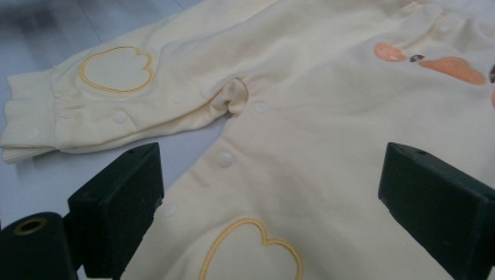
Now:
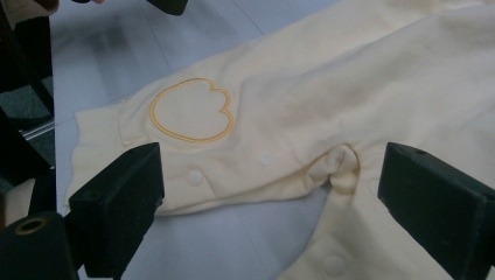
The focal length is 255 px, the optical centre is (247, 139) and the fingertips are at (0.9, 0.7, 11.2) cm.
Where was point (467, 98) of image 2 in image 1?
[334, 46]
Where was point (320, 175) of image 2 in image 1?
[219, 103]
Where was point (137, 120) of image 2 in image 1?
[67, 78]
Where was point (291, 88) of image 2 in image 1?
[199, 45]
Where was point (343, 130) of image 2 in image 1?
[239, 71]
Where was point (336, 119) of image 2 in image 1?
[236, 66]
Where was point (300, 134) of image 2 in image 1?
[206, 78]
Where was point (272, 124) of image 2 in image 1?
[184, 72]
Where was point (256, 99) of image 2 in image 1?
[171, 56]
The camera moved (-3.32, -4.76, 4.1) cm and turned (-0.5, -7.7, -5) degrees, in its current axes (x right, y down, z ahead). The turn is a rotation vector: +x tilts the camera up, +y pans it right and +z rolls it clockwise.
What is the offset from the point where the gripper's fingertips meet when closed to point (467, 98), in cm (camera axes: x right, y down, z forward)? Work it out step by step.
Same point in image 1: (334, 46)
Lens distortion: small
Corrected for the turn = (334, 46) rotated by (0.5, 7.7, 5) degrees = (383, 48)
Disparity in x = 383 - 467 = -84 px
Pixels from centre = 383 - 247 = 136 px
Depth = (focal length * move right - pixels from centre * move ahead) / disparity = (255 * (-3.32) - 136 * 4.1) / (-84) = (-846.6 - 557.6) / (-84) = -1404.2 / (-84) = 16.7 cm
Right of the camera ≈ 14.6 cm
Down from the camera ≈ -2.7 cm
Offset = (right, down, depth) - fingertips = (14.6, -2.7, 16.7) - (0.9, 0.7, 11.2) = (13.7, -3.4, 5.5) cm
Would closing now pinch that exact spot? no
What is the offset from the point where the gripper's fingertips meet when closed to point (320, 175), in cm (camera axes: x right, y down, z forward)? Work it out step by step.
Same point in image 1: (219, 103)
Lens distortion: small
Corrected for the turn = (219, 103) rotated by (0.5, 7.7, 5) degrees = (257, 100)
Disparity in y = 100 - 175 = -75 px
Pixels from centre = 100 - 139 = -39 px
Depth = (focal length * move down - pixels from centre * move ahead) / disparity = (255 * (-4.76) - (-39) * 4.1) / (-75) = (-1213.8 - (-159.9)) / (-75) = -1053.9 / (-75) = 14.1 cm
Right of the camera = (x - centre x) * depth / focal length = (320 - 247) * 14.1 / 255 = 4.0 cm
Down from the camera = (y - centre y) * depth / focal length = (175 - 139) * 14.1 / 255 = 2.0 cm
Offset = (right, down, depth) - fingertips = (4.0, 2.0, 14.1) - (0.9, 0.7, 11.2) = (3.1, 1.3, 2.9) cm
Would closing now pinch that exact spot? no
